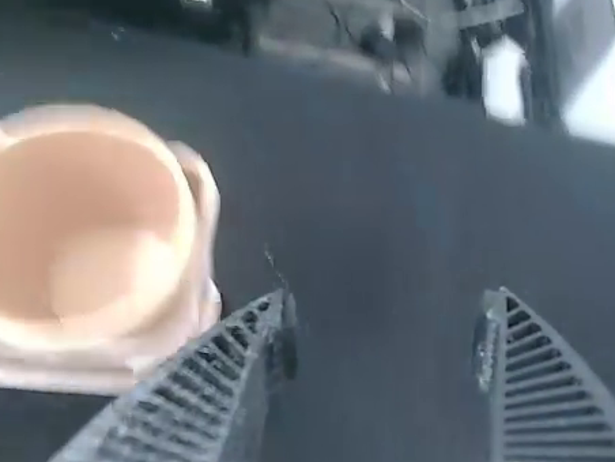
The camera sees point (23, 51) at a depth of 16.7 inches.
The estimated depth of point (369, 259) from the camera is 14.9 inches.
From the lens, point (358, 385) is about 13.7 inches away.
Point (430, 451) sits 13.2 inches from the camera.
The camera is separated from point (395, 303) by 14.5 inches.
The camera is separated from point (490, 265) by 15.0 inches.
